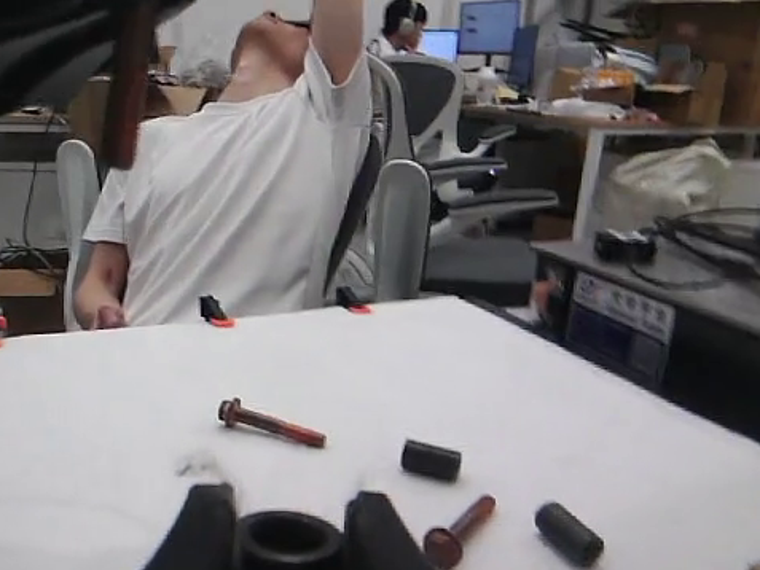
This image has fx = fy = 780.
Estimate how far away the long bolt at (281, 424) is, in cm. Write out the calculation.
Real span ≈ 7.2 cm
Opposite edges: (218, 409), (324, 434)
Span in pixels = sqrt((324 - 218)^2 + (434 - 409)^2) = 109 px
Depth = focal length * real span / span in pixels = 780 * 7.2 / 109 = 51.5 cm
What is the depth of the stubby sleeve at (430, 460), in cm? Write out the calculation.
Real span ≈ 3.4 cm
Opposite edges: (402, 453), (459, 469)
Span in pixels = sqrt((459 - 402)^2 + (469 - 453)^2) = 59 px
Depth = focal length * real span / span in pixels = 780 * 3.4 / 59 = 44.9 cm
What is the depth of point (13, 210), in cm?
264.0
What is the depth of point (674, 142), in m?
3.157
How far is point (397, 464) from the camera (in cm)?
47.4
